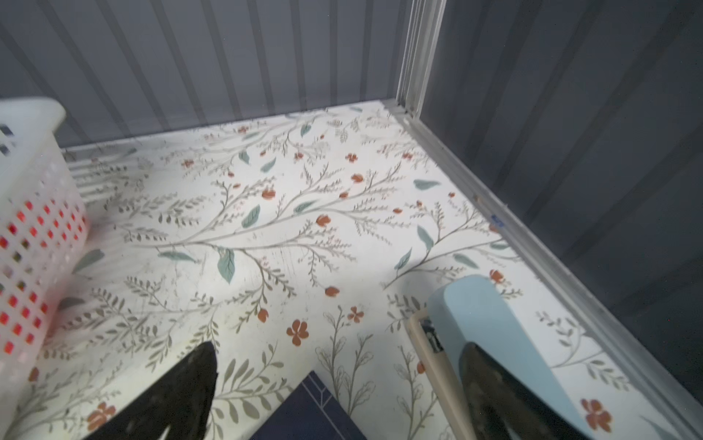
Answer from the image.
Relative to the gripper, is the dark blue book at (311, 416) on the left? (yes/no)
yes
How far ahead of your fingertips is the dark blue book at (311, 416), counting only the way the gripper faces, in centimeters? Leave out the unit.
1.9
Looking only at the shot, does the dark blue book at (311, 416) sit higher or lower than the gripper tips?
lower
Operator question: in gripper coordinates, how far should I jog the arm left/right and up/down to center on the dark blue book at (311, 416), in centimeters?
1.8 left / 7.6 down
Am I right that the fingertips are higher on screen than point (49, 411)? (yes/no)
yes
